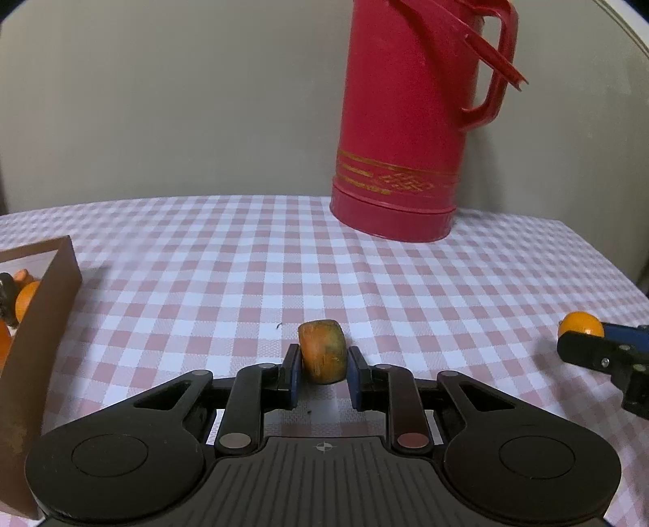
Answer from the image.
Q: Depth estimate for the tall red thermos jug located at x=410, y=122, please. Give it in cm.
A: That's 24.9cm.
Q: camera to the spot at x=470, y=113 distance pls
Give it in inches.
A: About 9.4in.
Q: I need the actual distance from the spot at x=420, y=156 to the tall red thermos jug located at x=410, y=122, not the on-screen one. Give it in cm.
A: Around 3.5cm.
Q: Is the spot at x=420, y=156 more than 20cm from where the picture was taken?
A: yes
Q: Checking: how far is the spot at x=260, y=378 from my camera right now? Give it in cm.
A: I'd estimate 9.3cm.
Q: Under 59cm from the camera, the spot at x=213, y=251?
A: yes
